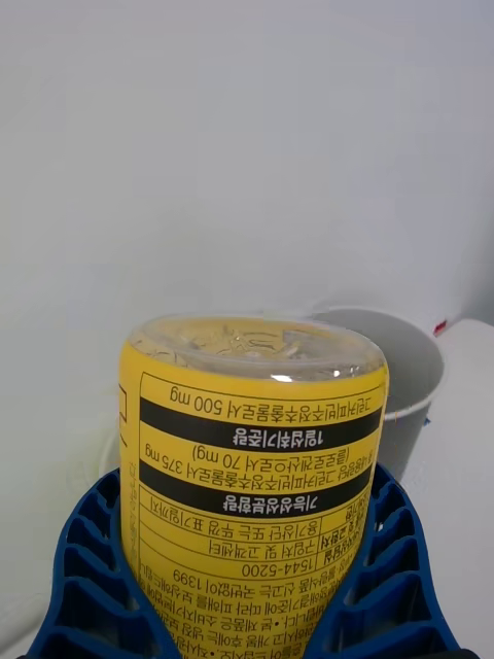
The range from the camera to the gray bin at pixel <417, 386> is 500 mm.
Going straight from the gray bin at pixel <417, 386> to pixel <432, 100> covers 368 mm.
The distance separating pixel <225, 220> and pixel <382, 311> is roughly 250 mm.
The front-to-back separation from pixel <276, 37> back to pixel <382, 311> is 158 mm.
From the camera, pixel <31, 631> is more distant than pixel <124, 248> by 113 mm.
The depth at pixel <432, 100> is 516 mm.
Seen from the camera, pixel <225, 220> lies at a depth of 428 mm.
Pixel <307, 76> lies at roughly 414 mm from the camera.
